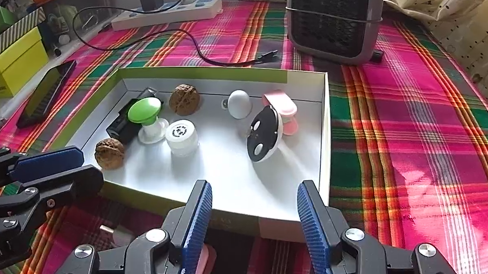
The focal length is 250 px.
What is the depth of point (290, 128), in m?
0.210
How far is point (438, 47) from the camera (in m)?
0.343
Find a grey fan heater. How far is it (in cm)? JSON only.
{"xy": [334, 5], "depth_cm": 25.1}
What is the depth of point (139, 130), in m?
0.231
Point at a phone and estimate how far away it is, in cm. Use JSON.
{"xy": [44, 96], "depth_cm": 30.1}
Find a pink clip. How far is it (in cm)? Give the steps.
Location: (278, 99)
Endpoints: (271, 92), (297, 130)
Apparent span = sqrt((297 - 271)^2 + (130 - 92)^2) = 46 px
Physical span: about 4.1 cm
Depth = focal length * physical span / apparent span = 250 * 4.1 / 46 = 22.3 cm
